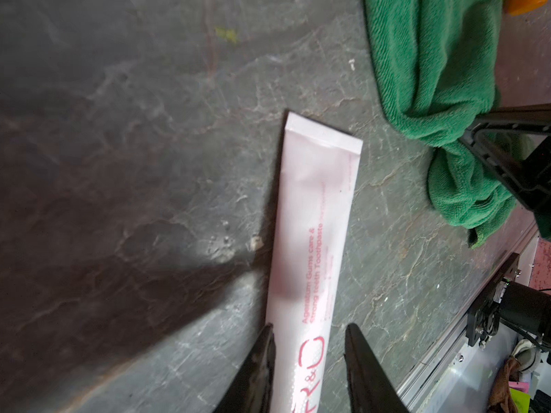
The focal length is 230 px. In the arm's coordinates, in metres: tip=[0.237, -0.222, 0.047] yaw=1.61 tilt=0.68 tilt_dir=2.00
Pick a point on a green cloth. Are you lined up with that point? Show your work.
Green cloth: at (433, 39)
Spot straight below the gripper: (275, 299)
Offset right in the picture ~ 0.106 m
Offset up in the picture ~ 0.131 m
Picture right, in the arm's axes = (cos(yaw), sin(yaw)) = (cos(1.61), sin(1.61)) = (-0.039, 0.999)
Picture up, in the arm's axes = (-sin(yaw), cos(yaw)) = (-0.999, -0.039)
Move = offset right * picture right + offset up * picture up = 0.106 * (-0.039, 0.999) + 0.131 * (-0.999, -0.039) = (-0.135, 0.101) m
New position = tip + move = (0.237, -0.222) + (-0.135, 0.101) = (0.102, -0.121) m
Length of the move = sqrt((-0.135)**2 + 0.101**2) = 0.169 m
Lined up (within 0.02 m)? 0.169 >= 0.02, so no
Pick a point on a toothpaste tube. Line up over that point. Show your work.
Toothpaste tube: at (320, 151)
Spot straight below the gripper: (275, 299)
Offset right in the picture ~ 0.029 m
Offset up in the picture ~ 0.069 m
Picture right, in the arm's axes = (cos(yaw), sin(yaw)) = (cos(1.61), sin(1.61)) = (-0.039, 0.999)
Picture up, in the arm's axes = (-sin(yaw), cos(yaw)) = (-0.999, -0.039)
Move = offset right * picture right + offset up * picture up = 0.029 * (-0.039, 0.999) + 0.069 * (-0.999, -0.039) = (-0.070, 0.026) m
New position = tip + move = (0.237, -0.222) + (-0.070, 0.026) = (0.167, -0.196) m
Length of the move = sqrt((-0.070)**2 + 0.026**2) = 0.075 m
Lined up before the move (within 0.02 m)? 0.075 >= 0.02, so no
